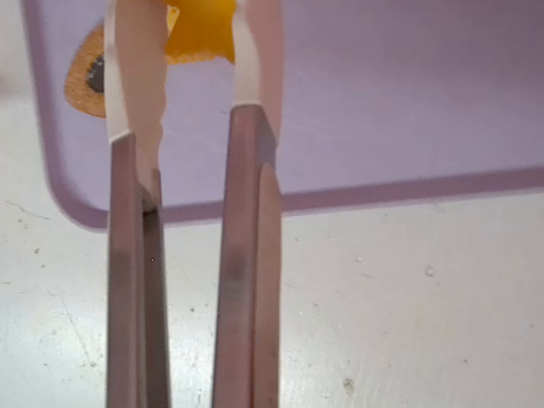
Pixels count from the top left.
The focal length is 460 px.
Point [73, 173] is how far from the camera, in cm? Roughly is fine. 26 cm
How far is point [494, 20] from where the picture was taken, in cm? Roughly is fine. 24 cm
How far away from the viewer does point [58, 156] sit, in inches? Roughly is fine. 10 in
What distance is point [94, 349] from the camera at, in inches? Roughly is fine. 11 in
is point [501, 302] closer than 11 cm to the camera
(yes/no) no
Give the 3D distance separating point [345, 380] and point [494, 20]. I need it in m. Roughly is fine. 0.18 m
